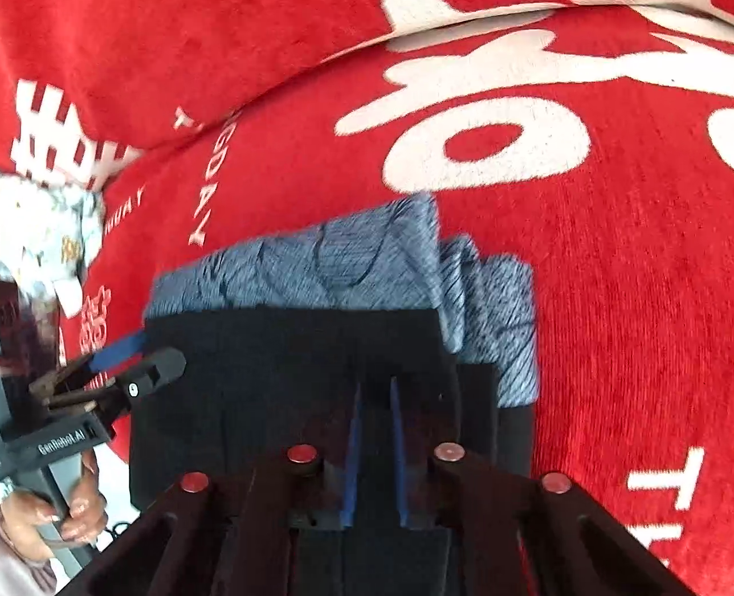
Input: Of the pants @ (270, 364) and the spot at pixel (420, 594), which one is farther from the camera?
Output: The pants @ (270, 364).
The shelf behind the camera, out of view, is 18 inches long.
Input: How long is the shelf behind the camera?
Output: 18 inches
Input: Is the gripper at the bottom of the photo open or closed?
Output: It is slightly open, with a gap between its jaws.
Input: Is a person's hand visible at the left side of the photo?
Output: Yes, it is.
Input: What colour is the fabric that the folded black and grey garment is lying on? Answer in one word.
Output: Red
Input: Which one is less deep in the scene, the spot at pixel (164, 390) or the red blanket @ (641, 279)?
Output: The red blanket @ (641, 279).
